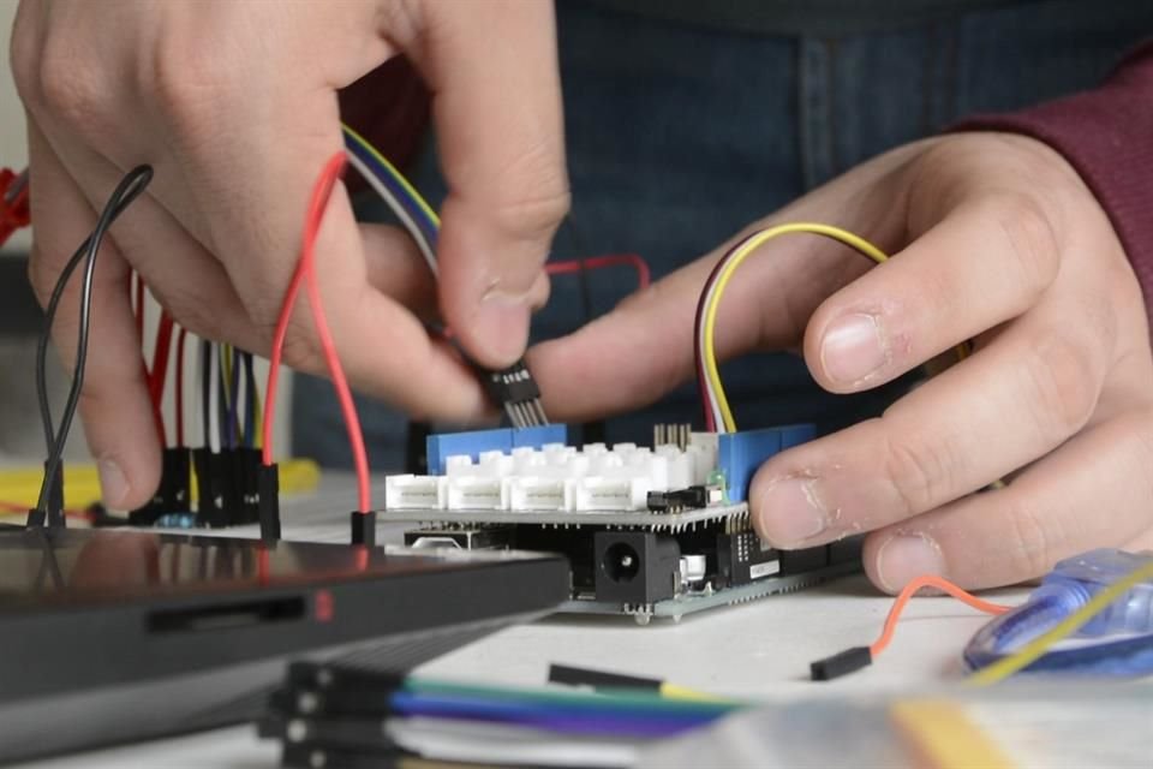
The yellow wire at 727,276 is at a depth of 11.9 inches.
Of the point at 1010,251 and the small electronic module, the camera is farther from the point at 1010,251.
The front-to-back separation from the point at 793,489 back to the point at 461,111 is 2.1 inches.
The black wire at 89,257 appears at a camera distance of 12.5 inches.
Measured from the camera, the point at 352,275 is 13.5 inches away.
